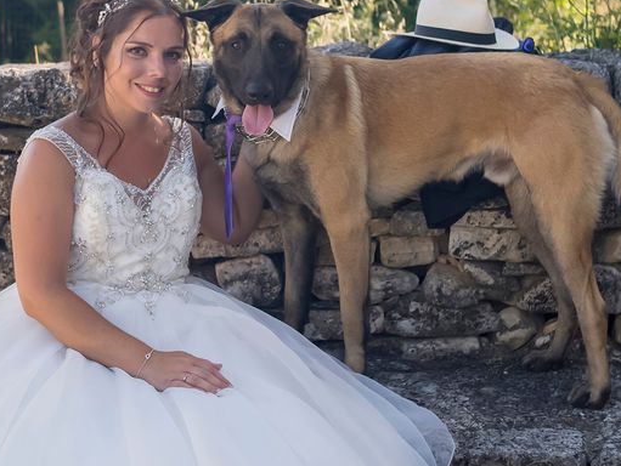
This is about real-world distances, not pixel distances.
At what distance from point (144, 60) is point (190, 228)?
53cm

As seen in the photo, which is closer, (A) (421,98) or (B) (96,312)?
(B) (96,312)

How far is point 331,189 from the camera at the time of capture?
352 cm

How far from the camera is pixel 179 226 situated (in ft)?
10.0

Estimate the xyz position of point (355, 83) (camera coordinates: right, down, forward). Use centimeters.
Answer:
(16, -54, 364)

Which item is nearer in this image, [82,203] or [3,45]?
[82,203]

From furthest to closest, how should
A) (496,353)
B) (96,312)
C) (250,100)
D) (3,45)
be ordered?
(3,45), (496,353), (250,100), (96,312)

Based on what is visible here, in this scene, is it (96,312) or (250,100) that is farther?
(250,100)

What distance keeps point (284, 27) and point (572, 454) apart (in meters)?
1.68

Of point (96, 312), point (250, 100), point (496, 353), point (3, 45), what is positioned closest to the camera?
point (96, 312)

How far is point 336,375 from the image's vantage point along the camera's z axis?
300 cm

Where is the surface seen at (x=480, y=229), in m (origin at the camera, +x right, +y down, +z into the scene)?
(0.65, -0.01, 3.85)

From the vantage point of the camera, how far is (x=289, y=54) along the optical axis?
3.47m

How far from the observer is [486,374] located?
12.5 ft

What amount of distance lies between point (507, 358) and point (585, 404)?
53 centimetres

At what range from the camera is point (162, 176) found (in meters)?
3.07

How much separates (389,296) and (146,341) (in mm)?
1380

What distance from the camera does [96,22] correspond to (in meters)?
2.99

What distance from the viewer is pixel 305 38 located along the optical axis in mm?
3547

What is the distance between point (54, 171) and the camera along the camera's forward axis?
283cm

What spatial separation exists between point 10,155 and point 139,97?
1.00m

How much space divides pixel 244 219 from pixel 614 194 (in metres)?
1.31

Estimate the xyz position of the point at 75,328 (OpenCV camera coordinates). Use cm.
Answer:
(-62, 25, 270)
